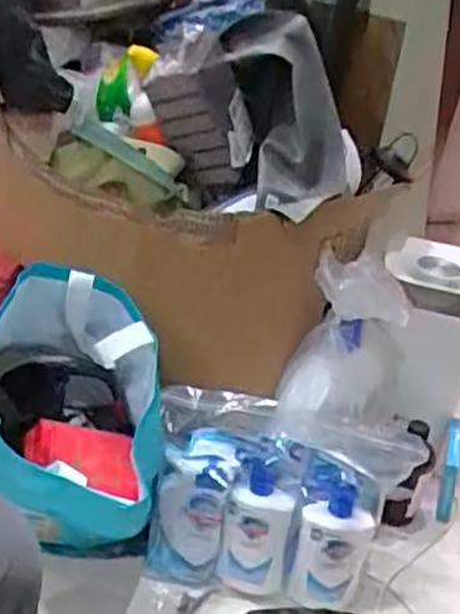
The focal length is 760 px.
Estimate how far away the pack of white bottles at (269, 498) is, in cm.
100.3
